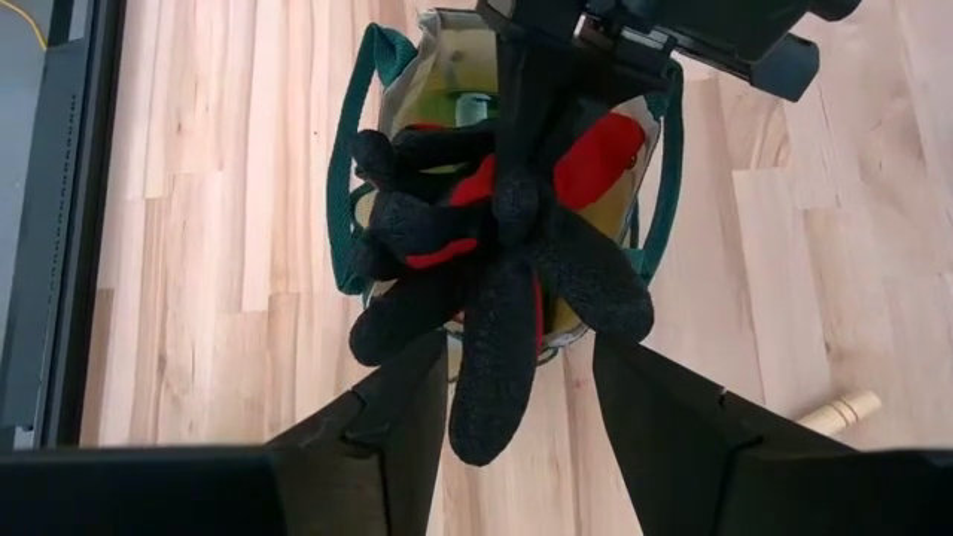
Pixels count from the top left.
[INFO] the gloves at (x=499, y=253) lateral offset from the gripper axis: left: 3mm
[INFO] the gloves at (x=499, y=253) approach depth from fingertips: 81mm
